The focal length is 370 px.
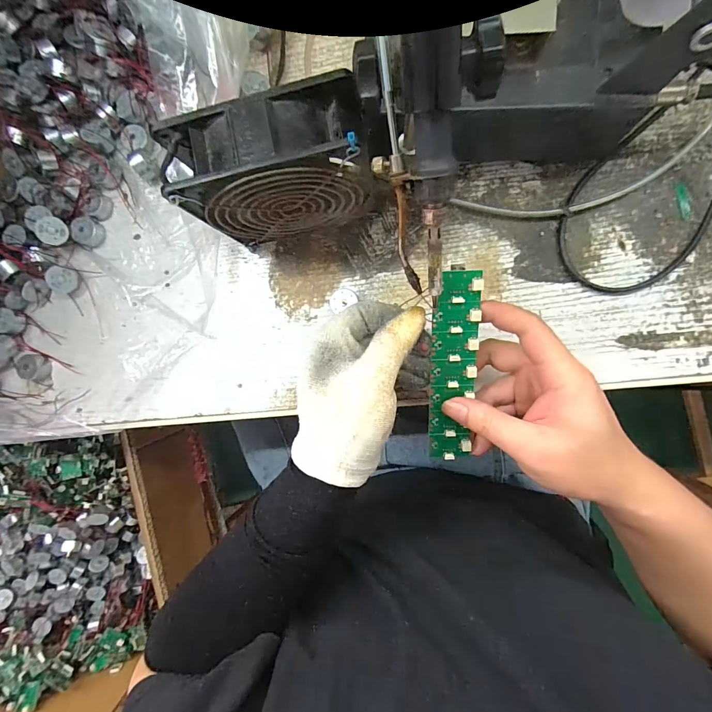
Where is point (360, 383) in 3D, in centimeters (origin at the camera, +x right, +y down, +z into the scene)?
(0.3, 1.7, 22.4)

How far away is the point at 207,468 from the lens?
2.320 feet

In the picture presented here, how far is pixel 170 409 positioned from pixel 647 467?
0.371 metres

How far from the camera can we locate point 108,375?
13.47 inches

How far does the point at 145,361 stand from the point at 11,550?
0.377m

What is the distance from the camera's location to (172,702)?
0.239 metres

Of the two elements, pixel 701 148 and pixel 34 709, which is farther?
pixel 34 709

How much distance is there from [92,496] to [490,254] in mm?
570

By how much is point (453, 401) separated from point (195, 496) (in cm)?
55.1

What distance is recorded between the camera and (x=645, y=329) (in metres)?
0.290

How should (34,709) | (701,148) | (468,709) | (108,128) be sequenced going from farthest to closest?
(34,709), (108,128), (701,148), (468,709)

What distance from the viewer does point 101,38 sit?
29.5 centimetres

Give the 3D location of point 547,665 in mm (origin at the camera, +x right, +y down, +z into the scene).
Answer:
(111, 179, 214)

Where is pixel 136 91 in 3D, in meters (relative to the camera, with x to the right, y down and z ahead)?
(-0.186, -0.224, 0.314)

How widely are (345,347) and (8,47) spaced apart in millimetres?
390

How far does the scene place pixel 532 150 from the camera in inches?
11.72

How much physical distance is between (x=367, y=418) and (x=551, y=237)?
214mm

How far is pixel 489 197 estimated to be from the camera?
0.303 metres

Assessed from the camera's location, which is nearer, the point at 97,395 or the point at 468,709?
the point at 468,709

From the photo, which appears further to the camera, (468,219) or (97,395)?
(97,395)

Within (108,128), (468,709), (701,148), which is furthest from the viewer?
(108,128)

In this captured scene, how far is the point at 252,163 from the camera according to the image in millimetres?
206

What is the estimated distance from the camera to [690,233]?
282 mm
